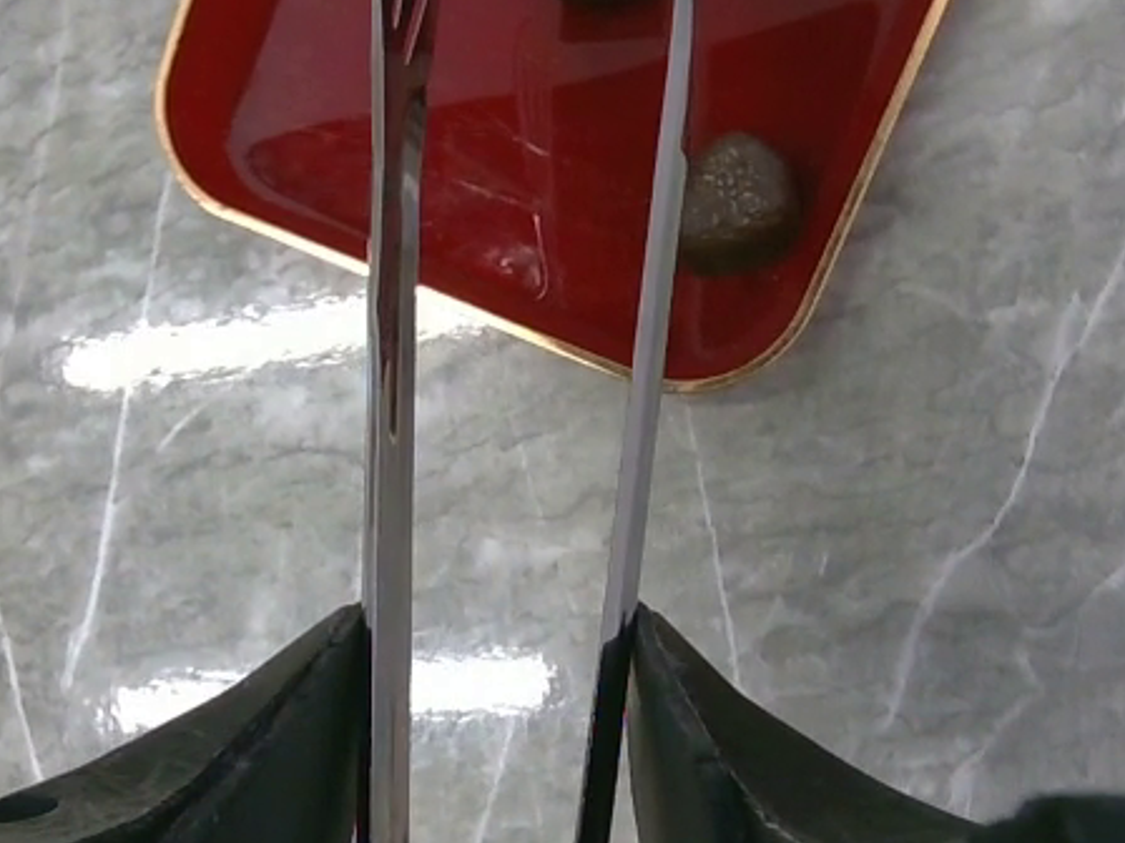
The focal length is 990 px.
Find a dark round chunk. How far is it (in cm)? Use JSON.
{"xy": [744, 201], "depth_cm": 22.0}
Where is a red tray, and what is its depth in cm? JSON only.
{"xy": [817, 3], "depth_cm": 22.8}
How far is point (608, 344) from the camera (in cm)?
23.6
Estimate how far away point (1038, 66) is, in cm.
22.2
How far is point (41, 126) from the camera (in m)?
0.27
